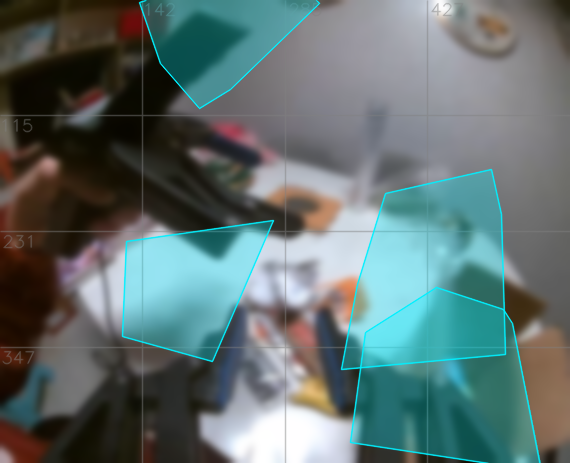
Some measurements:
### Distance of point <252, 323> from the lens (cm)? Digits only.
33.0

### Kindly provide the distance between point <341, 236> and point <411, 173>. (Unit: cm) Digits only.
25.8

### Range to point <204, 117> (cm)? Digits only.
153.6

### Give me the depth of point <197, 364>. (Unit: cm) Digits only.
7.0

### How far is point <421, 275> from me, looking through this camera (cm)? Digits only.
44.7

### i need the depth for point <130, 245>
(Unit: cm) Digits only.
44.8

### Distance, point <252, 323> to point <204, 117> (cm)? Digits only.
160.2

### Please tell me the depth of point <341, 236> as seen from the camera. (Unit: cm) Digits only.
53.6

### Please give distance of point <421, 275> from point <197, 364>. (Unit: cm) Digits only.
48.9

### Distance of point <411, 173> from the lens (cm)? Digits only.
56.3

